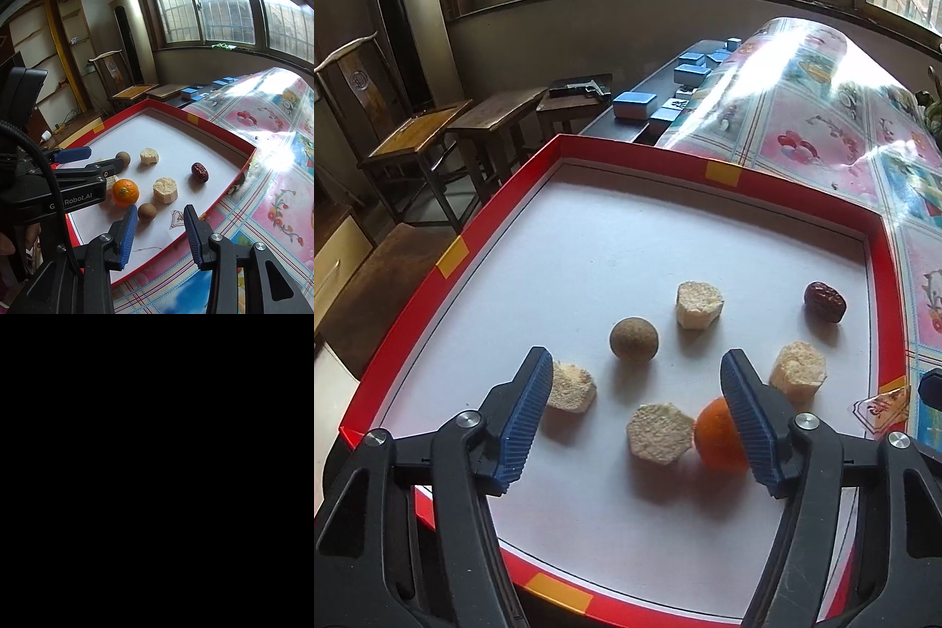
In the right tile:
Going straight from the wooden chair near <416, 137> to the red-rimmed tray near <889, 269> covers one hundred forty-three centimetres.
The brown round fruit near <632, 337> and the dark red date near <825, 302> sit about eleven centimetres from each other.
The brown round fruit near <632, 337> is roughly two centimetres across.
